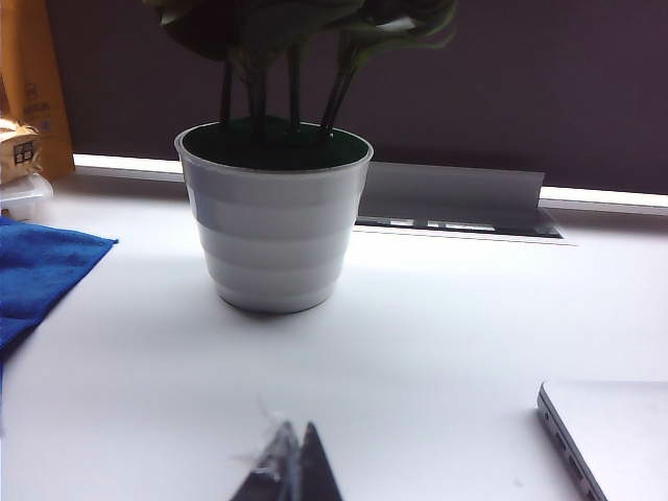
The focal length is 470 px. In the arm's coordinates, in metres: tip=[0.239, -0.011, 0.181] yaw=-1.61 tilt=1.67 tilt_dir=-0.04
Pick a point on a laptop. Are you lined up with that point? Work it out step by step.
Laptop: at (612, 437)
Going straight down, the gripper lands: below the image
Gap right in the image ≈ 0.170 m
Gap up in the image ≈ 0.142 m
Image right, in the arm's axes = (cos(yaw), sin(yaw)) = (cos(-1.61), sin(-1.61)) = (-0.039, -0.999)
Image up, in the arm's axes = (-sin(yaw), cos(yaw)) = (0.999, -0.039)
Move = gap right · image right + gap up · image up = 0.170 · (-0.039, -0.999) + 0.142 · (0.999, -0.039) = (0.135, -0.175) m
New position = tip + move = (0.239, -0.011) + (0.135, -0.175) = (0.374, -0.186) m
Length of the move = √(0.135² + (-0.175)²) = 0.221 m
Lined up (within 0.02 m)? 0.221 ≥ 0.02, so no
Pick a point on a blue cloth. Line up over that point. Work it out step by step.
Blue cloth: at (43, 277)
Going straight down, the gripper lands: below the image
Gap right in the image ≈ -0.252 m
Gap up in the image ≈ 0.300 m
Image right, in the arm's axes = (cos(yaw), sin(yaw)) = (cos(-1.61), sin(-1.61)) = (-0.039, -0.999)
Image up, in the arm's axes = (-sin(yaw), cos(yaw)) = (0.999, -0.039)
Move = gap right · image right + gap up · image up = -0.252 · (-0.039, -0.999) + 0.300 · (0.999, -0.039) = (0.310, 0.240) m
New position = tip + move = (0.239, -0.011) + (0.310, 0.240) = (0.549, 0.229) m
Length of the move = √(0.310² + 0.240²) = 0.392 m
Lined up before moving (within 0.02 m)? 0.392 ≥ 0.02, so no
